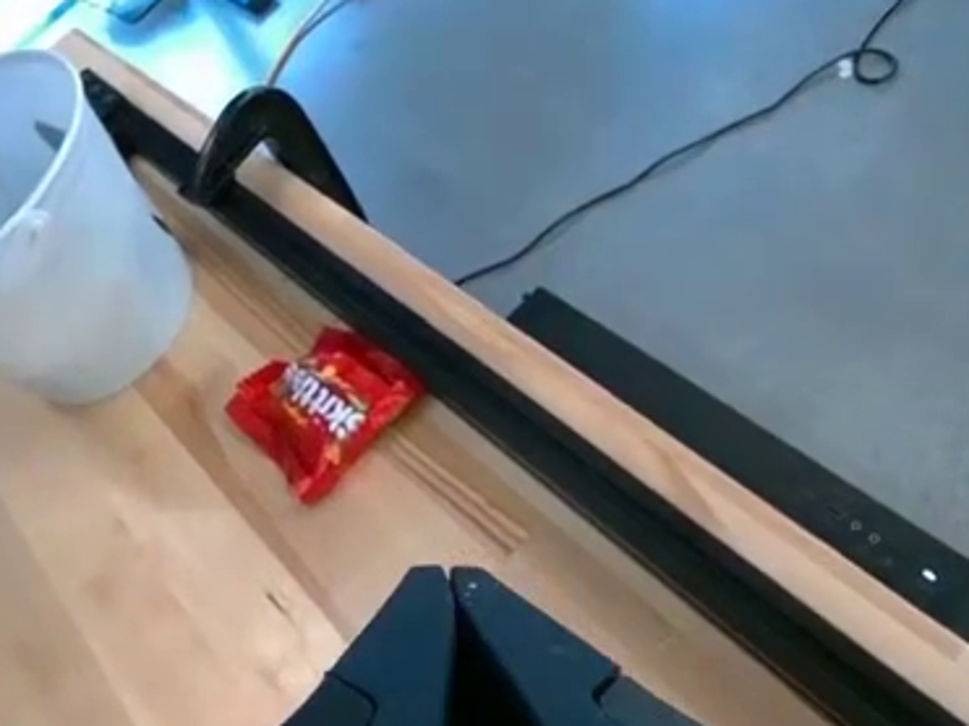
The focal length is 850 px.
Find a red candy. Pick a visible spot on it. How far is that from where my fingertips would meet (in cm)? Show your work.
Where the fingertips would meet: at (459, 603), depth ≈ 10.9 cm
Red candy: at (317, 406), depth ≈ 36.3 cm
Ahead = object depth - fingertip depth = 36.3 - 10.9 = 25.4 cm
Right of the fingertips ≈ -3.6 cm
Down from the fingertips ≈ -4.1 cm
Straight-line distance = √(ahead² + right² + down²) = √(25.4² + (-3.6)² + (-4.1)²) = 26.0 cm
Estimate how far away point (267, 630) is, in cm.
34.2
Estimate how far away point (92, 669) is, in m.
0.36
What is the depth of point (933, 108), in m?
1.33
